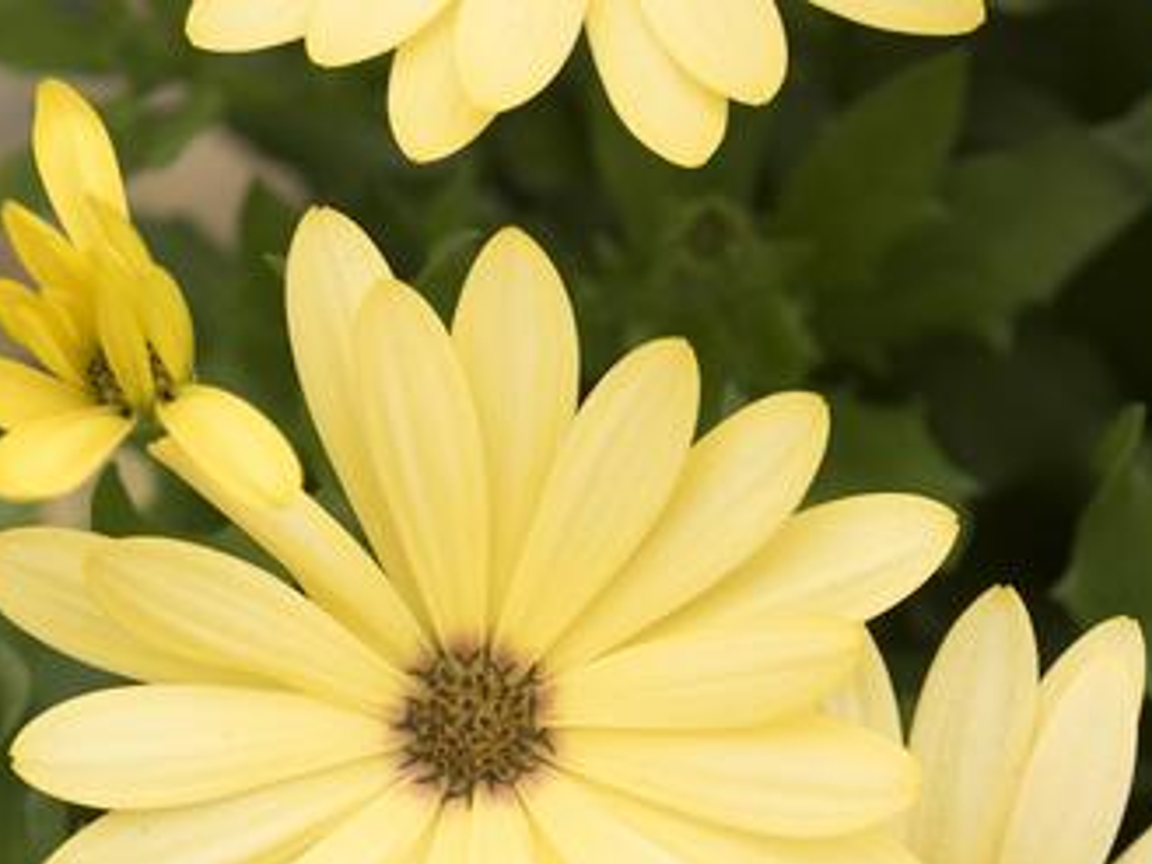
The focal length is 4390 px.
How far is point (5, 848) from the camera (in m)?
0.291
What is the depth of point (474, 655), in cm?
27.3
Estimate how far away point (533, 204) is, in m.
0.348
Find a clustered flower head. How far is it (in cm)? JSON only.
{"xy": [99, 337], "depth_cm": 25.3}
